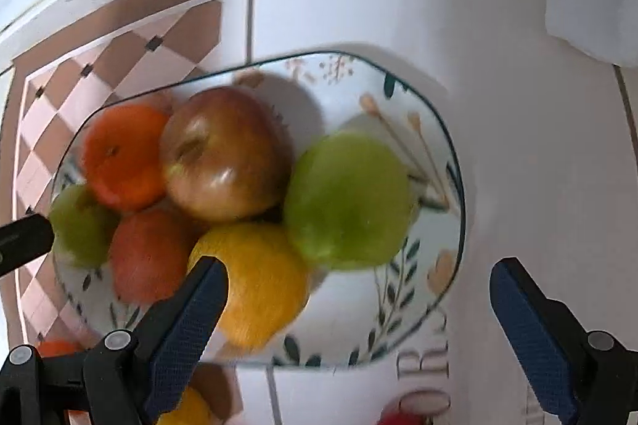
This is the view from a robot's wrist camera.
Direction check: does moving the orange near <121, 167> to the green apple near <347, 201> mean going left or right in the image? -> Right.
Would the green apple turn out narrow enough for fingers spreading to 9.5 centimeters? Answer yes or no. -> Yes.
